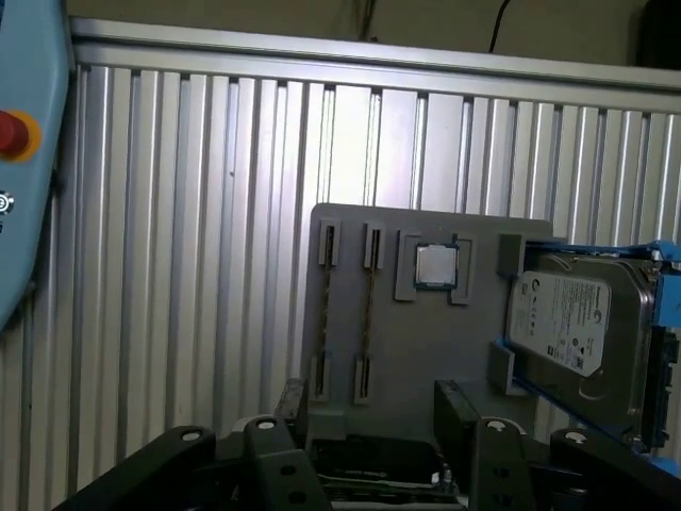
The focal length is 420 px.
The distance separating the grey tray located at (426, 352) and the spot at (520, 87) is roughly 24.0 centimeters.
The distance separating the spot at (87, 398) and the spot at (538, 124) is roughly 44.9 centimeters.
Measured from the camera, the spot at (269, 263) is 35.3 centimeters away.
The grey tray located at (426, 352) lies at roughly 35.6 centimeters from the camera.
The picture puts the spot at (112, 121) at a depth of 34.3 centimeters.
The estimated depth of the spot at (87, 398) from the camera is 35.2 centimeters.
